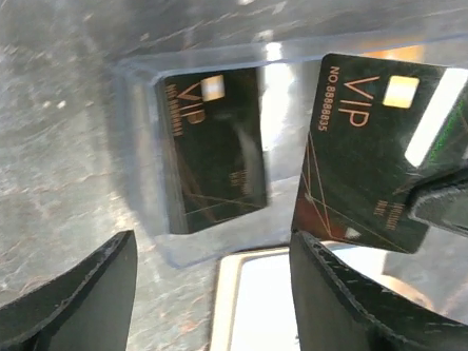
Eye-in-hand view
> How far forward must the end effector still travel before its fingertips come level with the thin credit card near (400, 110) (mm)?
35 mm from the fingertips.
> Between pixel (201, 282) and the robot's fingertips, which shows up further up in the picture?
The robot's fingertips are further up in the picture.
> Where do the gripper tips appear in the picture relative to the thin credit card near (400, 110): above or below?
In the picture, the gripper tips are below the thin credit card near (400, 110).
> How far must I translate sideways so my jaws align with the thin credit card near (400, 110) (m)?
About 0.063 m to the right, I think.
